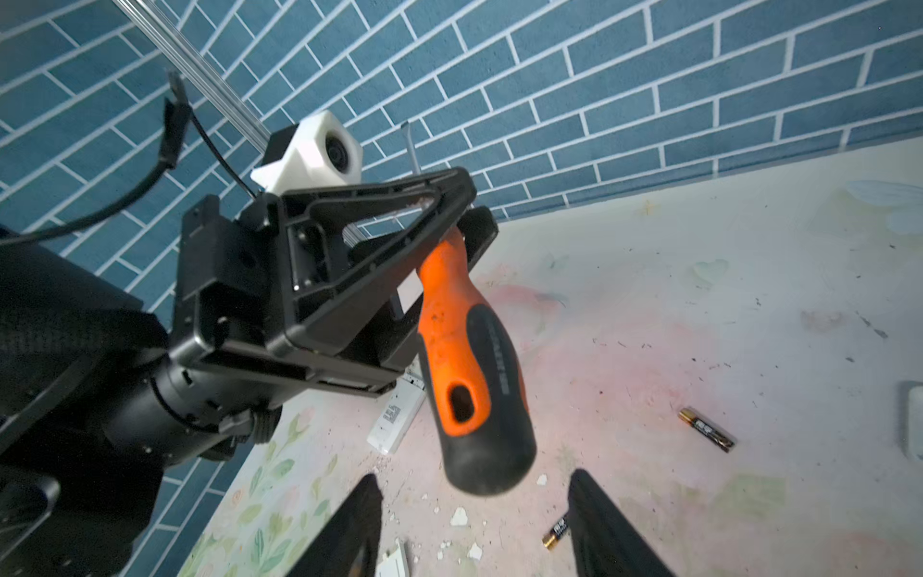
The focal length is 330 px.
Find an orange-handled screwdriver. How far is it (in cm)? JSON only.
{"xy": [469, 361], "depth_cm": 8.7}
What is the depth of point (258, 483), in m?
0.553
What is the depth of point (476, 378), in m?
0.085
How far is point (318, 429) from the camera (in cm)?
55.5
